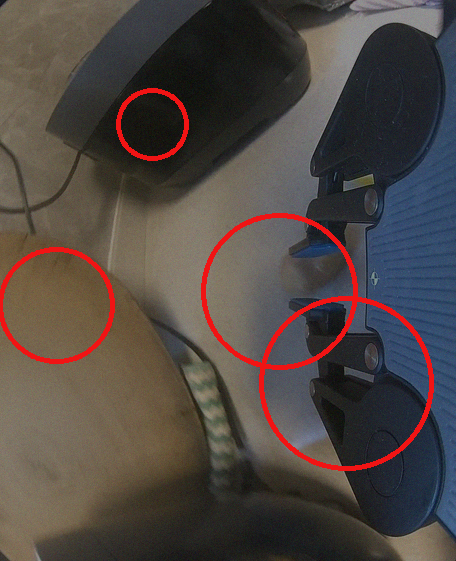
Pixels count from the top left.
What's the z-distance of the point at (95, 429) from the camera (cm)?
16.0
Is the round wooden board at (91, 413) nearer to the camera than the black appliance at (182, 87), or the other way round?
round wooden board
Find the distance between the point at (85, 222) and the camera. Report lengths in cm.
37.0
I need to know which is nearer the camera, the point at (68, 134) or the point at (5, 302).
point at (5, 302)
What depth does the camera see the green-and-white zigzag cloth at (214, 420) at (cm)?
20.2
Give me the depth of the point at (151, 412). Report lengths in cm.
18.6
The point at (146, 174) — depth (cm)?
32.2
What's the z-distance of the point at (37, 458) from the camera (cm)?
12.7
